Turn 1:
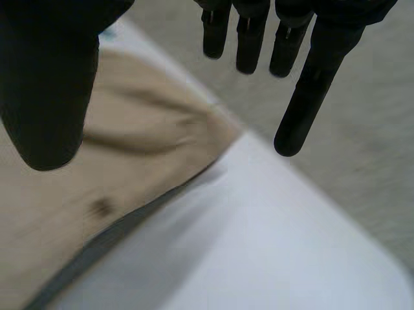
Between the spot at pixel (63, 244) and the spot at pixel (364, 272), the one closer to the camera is the spot at pixel (63, 244).
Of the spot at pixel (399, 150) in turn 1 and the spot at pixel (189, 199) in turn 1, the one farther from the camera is the spot at pixel (399, 150) in turn 1.
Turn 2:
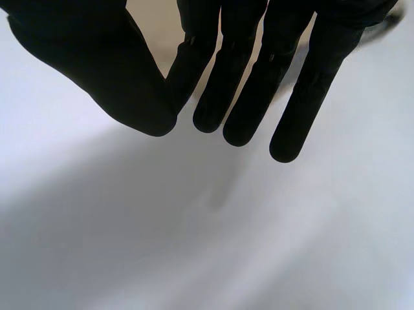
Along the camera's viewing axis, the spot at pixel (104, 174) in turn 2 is 20.5cm out.
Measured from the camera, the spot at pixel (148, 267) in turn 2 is 19.9cm away.
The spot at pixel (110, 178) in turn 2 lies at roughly 20.5cm from the camera.
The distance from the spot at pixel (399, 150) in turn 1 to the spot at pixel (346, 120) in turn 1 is 13.0cm.
